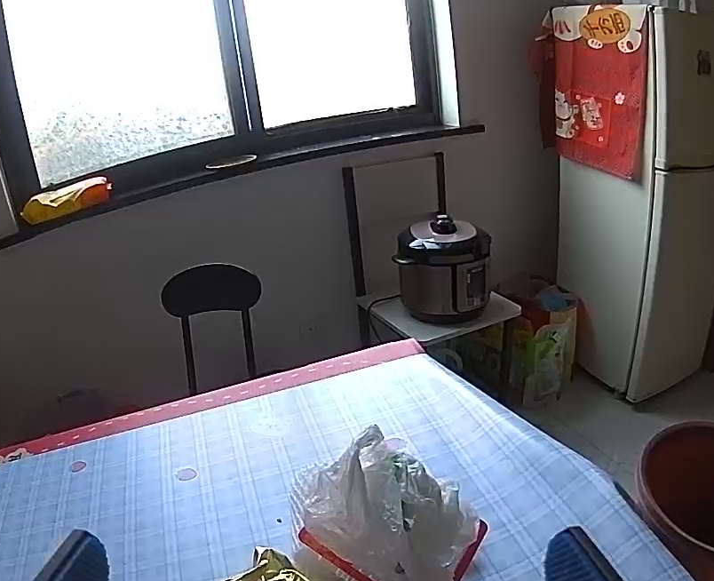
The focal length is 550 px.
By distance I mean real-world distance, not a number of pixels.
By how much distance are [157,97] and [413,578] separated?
1.495 metres

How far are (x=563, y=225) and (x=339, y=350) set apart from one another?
94.1 centimetres

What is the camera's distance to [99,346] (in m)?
1.463

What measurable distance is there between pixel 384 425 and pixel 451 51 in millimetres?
1444

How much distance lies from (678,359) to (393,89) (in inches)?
55.98

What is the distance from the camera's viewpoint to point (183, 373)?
5.322 ft

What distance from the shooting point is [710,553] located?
466 mm

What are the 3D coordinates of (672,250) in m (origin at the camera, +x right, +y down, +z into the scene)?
(1.015, -0.165, 1.559)

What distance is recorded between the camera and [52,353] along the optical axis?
54.88 inches

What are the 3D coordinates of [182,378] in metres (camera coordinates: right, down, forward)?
(-0.543, 0.263, 1.627)

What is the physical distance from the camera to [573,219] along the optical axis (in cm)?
185.9

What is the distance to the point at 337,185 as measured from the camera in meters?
1.675

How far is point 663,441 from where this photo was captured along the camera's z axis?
0.649 metres

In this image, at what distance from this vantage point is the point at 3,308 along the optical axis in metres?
1.287

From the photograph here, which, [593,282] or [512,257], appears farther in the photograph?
[512,257]

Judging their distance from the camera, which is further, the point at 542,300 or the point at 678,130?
the point at 542,300

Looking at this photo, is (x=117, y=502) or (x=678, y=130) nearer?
(x=117, y=502)

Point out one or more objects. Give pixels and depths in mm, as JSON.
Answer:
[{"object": "black stool", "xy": [211, 289], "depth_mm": 1250}, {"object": "fridge", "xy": [639, 195], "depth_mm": 1548}, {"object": "pressure cooker", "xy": [442, 266], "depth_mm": 1481}, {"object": "white plastic bag", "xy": [384, 513], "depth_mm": 402}, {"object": "table", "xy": [169, 489], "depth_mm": 622}]
